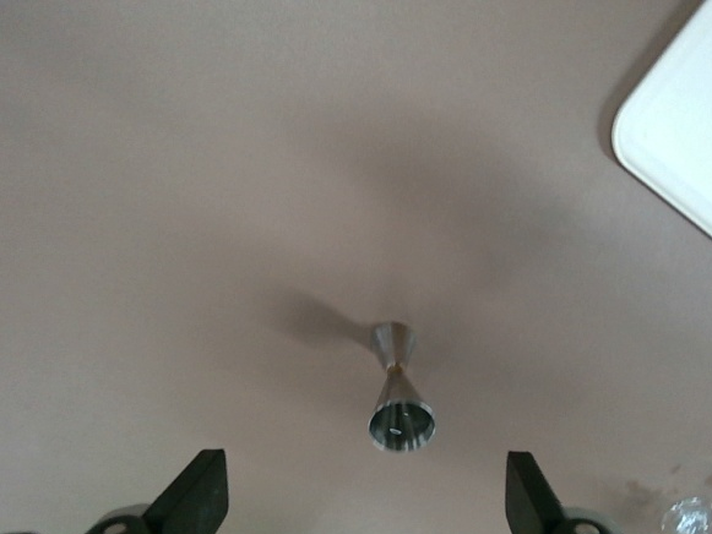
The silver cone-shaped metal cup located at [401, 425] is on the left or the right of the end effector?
Right.
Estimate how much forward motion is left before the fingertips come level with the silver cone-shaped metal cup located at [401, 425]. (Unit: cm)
Approx. 17.1 centimetres.
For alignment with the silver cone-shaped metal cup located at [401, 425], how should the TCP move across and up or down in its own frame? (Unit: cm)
Right 1.4 centimetres; down 4.3 centimetres.
